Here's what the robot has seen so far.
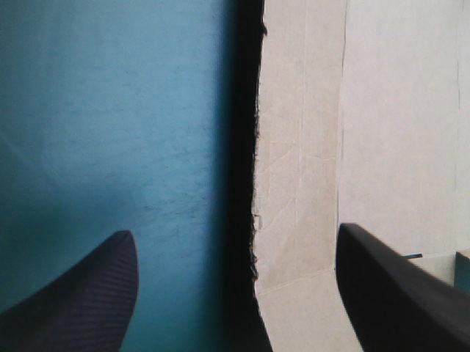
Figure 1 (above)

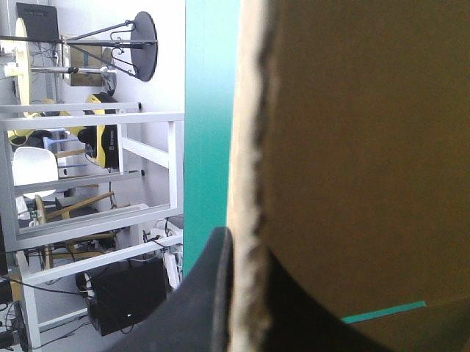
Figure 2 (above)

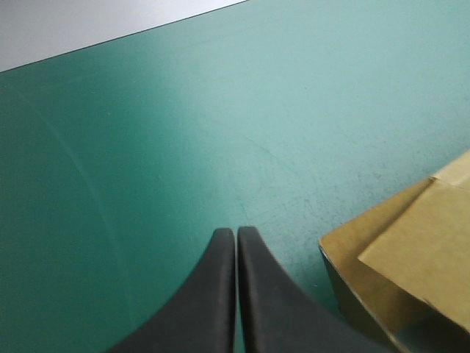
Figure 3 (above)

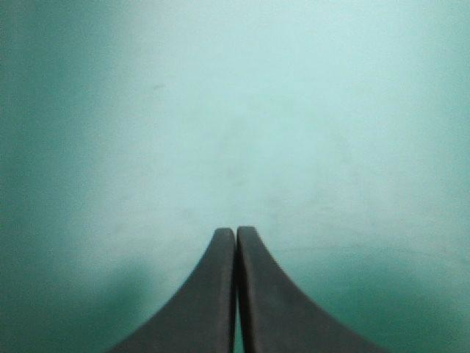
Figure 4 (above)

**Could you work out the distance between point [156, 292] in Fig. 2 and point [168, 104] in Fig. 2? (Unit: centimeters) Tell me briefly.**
Roughly 110.1 centimetres.

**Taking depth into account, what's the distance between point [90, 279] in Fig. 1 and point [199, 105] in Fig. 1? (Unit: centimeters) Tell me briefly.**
~13.5 centimetres

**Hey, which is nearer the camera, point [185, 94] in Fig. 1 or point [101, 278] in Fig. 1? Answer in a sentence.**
Point [101, 278] in Fig. 1 is in front.

